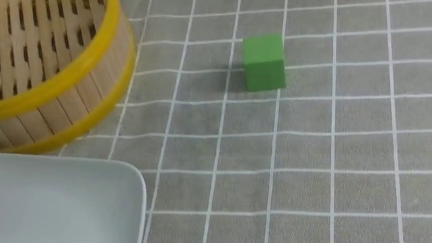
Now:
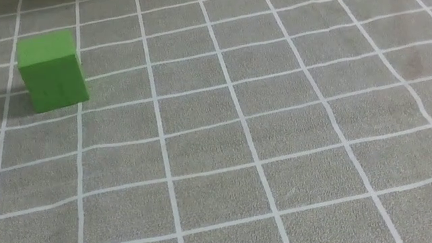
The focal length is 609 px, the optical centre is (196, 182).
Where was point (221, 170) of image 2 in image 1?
[370, 172]
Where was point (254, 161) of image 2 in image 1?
[394, 170]
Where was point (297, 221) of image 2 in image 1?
[412, 224]
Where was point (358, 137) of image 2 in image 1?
out of view
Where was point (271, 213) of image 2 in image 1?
[396, 213]
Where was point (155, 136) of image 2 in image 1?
[328, 132]
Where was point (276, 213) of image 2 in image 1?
[400, 214]
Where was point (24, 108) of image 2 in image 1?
[240, 84]
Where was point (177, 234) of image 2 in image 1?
[330, 214]
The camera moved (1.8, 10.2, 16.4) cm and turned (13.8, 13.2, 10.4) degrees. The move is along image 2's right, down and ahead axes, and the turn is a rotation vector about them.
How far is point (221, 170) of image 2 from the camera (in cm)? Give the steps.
Match in image 1: (370, 172)
Lens distortion: small
Corrected for the turn = (370, 172) rotated by (-13.8, -13.2, -10.4) degrees = (236, 300)
Shift in y = 300 − 170 = 130 px
Pixels from centre = 300 − 182 = 118 px
Depth = (focal length × move down − pixels from centre × move ahead) ÷ shift = (609 × 10.2 − 118 × 16.4) ÷ 130 = (6211.8 − 1935.2) ÷ 130 = 4276.6 ÷ 130 = 32.9 cm
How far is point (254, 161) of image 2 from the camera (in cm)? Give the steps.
Match in image 1: (394, 170)
Lens distortion: small
Corrected for the turn = (394, 170) rotated by (-13.8, -13.2, -10.4) degrees = (258, 293)
Shift in y = 293 − 161 = 132 px
Pixels from centre = 293 − 182 = 111 px
Depth = (focal length × move down − pixels from centre × move ahead) ÷ shift = (609 × 10.2 − 111 × 16.4) ÷ 132 = (6211.8 − 1820.4) ÷ 132 = 4391.4 ÷ 132 = 33.3 cm
